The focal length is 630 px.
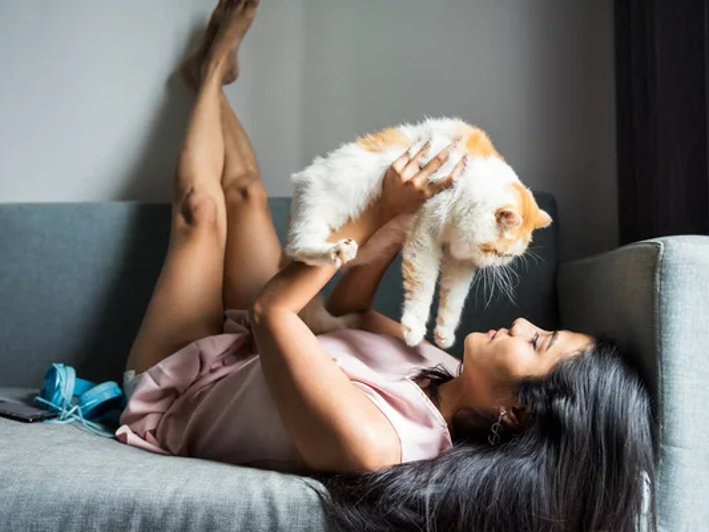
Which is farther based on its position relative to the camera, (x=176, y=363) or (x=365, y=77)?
(x=365, y=77)

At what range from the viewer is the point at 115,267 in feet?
5.41

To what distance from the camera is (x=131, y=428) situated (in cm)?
119

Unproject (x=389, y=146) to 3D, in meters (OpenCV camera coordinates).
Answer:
(0.06, -0.20, 1.09)

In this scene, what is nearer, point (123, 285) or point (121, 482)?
point (121, 482)

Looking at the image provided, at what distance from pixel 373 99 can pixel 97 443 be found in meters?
1.19

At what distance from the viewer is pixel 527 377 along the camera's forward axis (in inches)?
39.5

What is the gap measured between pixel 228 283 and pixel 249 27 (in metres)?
0.76

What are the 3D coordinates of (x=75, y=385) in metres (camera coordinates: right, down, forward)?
(-0.59, 0.25, 1.36)

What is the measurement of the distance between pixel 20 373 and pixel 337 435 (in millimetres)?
1103

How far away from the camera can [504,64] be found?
1783mm

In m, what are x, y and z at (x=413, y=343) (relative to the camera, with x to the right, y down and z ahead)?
(0.10, 0.13, 1.05)

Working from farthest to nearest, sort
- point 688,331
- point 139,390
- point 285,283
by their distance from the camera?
point 139,390 → point 285,283 → point 688,331

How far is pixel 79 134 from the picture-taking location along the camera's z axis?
1.82 meters

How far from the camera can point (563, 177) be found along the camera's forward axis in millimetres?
1786

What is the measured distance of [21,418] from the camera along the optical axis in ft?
3.99

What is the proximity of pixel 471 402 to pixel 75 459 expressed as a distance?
25.1 inches

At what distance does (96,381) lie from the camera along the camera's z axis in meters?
1.62

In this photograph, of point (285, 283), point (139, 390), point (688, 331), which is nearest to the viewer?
point (688, 331)

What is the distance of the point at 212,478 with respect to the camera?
91 cm

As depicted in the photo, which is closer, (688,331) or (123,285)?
(688,331)

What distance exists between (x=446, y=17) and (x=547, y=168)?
0.52m

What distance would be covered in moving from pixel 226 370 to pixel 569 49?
128 centimetres
